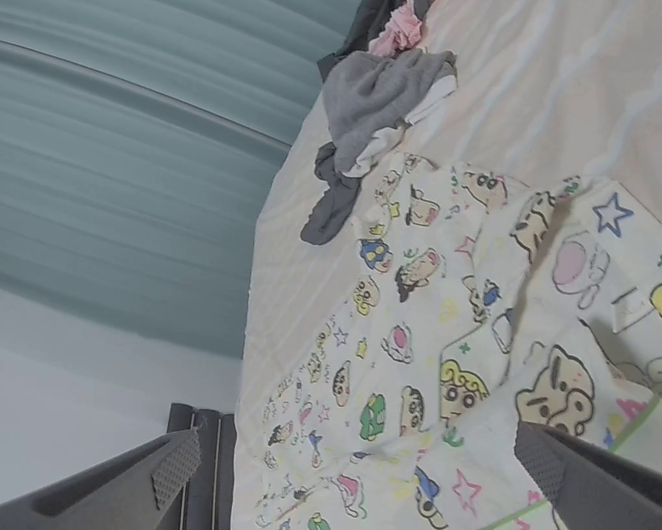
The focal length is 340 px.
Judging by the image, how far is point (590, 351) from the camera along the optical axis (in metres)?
0.131

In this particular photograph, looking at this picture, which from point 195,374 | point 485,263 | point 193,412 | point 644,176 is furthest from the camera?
point 195,374

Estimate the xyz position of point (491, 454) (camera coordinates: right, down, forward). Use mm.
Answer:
(87, 104, 158)

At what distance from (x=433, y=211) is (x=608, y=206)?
17.1 centimetres

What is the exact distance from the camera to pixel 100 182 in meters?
1.594

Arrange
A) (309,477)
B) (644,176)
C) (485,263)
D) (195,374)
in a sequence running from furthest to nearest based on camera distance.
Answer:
1. (195,374)
2. (309,477)
3. (485,263)
4. (644,176)

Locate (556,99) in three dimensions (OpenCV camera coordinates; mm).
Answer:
(177, -132, 217)

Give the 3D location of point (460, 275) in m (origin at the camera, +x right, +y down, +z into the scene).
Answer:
(0.108, 0.009, 0.268)

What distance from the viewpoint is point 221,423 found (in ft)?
6.851

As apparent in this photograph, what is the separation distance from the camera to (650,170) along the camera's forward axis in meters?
0.141

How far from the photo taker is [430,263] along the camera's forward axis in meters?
0.316

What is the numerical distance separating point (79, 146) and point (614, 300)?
6.778 feet

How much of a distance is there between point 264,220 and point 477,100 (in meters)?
1.137

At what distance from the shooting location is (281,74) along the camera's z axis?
1427 millimetres

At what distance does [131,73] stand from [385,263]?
5.332 feet

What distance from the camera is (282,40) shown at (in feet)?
4.374

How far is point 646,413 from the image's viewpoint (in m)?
0.097

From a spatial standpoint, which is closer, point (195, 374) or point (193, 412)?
point (193, 412)

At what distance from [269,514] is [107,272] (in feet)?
6.700

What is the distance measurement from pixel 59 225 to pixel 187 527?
6.119 ft

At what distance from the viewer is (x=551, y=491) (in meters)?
0.063

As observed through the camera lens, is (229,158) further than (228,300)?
No
